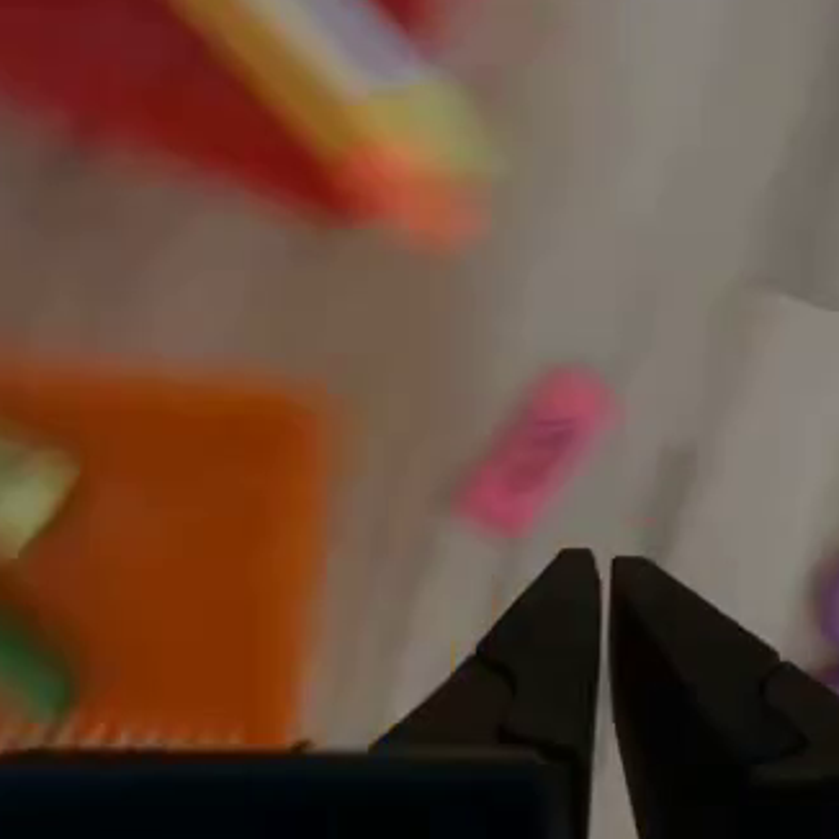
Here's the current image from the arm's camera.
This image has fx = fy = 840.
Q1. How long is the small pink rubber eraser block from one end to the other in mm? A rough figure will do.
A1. 53 mm

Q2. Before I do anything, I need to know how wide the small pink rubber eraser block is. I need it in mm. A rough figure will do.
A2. 23 mm

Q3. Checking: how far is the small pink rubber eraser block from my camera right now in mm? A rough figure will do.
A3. 234 mm

